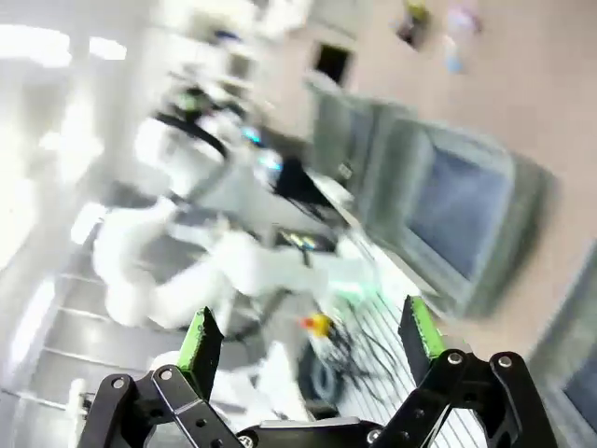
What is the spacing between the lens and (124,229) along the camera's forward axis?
0.79 metres

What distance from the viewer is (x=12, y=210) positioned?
2015 millimetres

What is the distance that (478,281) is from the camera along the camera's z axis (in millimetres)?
355

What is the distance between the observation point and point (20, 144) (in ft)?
6.44

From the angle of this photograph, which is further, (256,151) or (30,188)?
(30,188)

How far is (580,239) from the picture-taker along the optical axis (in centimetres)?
30.2

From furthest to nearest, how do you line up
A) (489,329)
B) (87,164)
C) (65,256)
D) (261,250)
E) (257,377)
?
1. (87,164)
2. (65,256)
3. (257,377)
4. (261,250)
5. (489,329)

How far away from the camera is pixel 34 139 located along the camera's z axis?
218.2cm

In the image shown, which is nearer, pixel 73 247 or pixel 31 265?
pixel 31 265

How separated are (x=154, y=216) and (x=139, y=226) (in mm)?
48

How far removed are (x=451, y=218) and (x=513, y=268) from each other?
6.15 inches

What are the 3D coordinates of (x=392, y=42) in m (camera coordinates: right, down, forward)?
(0.235, -0.474, 0.747)

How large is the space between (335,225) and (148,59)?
448.7 cm

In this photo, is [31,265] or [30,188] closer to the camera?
[30,188]

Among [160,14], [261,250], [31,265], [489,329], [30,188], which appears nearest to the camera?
[489,329]

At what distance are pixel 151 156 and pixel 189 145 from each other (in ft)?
0.33

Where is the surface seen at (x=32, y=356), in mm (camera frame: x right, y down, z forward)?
(-2345, 1101, 2185)

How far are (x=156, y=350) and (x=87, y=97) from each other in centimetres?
278.2

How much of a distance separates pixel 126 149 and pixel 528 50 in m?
5.89

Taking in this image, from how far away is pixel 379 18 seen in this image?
2.671 feet

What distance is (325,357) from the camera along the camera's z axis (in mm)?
1022

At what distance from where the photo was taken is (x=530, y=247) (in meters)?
0.37

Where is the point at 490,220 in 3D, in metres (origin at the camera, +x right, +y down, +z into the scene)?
(0.277, -0.014, 0.440)
